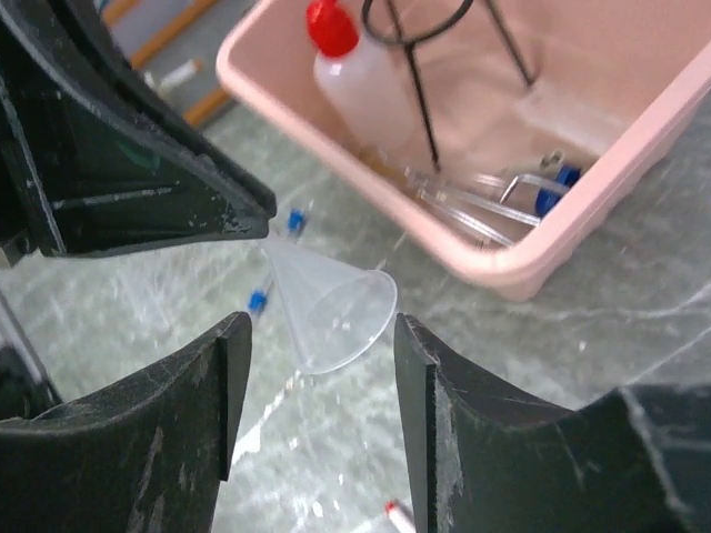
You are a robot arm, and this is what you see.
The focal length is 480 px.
> The distance from the gripper fingertips to the pink plastic bin at (628, 60) is what in mm? Number only.
311
